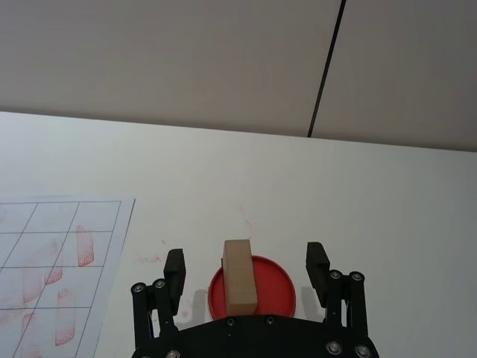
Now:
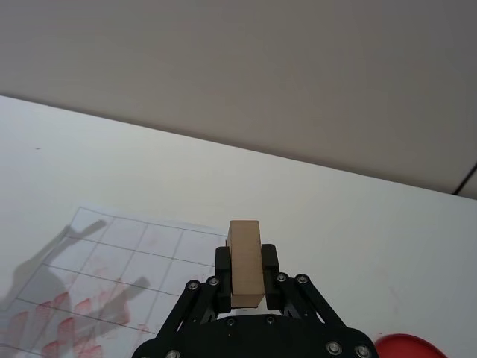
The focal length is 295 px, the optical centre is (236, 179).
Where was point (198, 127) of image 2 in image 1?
[60, 104]
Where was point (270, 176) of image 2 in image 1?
[137, 141]
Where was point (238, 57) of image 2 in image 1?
[76, 17]
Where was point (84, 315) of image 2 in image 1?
out of view
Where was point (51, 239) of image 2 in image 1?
out of view
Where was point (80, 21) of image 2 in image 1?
out of view
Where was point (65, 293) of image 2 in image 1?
out of view
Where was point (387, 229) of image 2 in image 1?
[246, 173]
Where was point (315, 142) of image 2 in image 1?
[178, 103]
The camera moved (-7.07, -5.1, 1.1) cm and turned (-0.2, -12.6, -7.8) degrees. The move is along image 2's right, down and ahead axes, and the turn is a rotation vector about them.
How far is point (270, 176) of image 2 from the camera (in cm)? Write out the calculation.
Same point in image 1: (137, 141)
Lens distortion: small
Without the rotation = (137, 141) rotated by (0.2, 12.6, 7.8) degrees = (211, 133)
Parallax in x = 211 - 270 = -59 px
Pixels from centre = 211 - 236 = -25 px
Depth = (focal length * move right - pixels from centre * move ahead) / parallax = (295 * (-7.07) - (-25) * 1.1) / (-59) = (-2085.65 - (-27.5)) / (-59) = -2058.15 / (-59) = 34.9 cm
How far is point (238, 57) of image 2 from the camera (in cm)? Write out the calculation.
Same point in image 1: (76, 17)
Lens distortion: small
Without the rotation = (76, 17) rotated by (0.2, 12.6, 7.8) degrees = (173, 14)
Parallax in x = 173 - 238 = -65 px
Pixels from centre = 173 - 236 = -63 px
Depth = (focal length * move right - pixels from centre * move ahead) / parallax = (295 * (-7.07) - (-63) * 1.1) / (-65) = (-2085.65 - (-69.3)) / (-65) = -2016.35 / (-65) = 31.0 cm
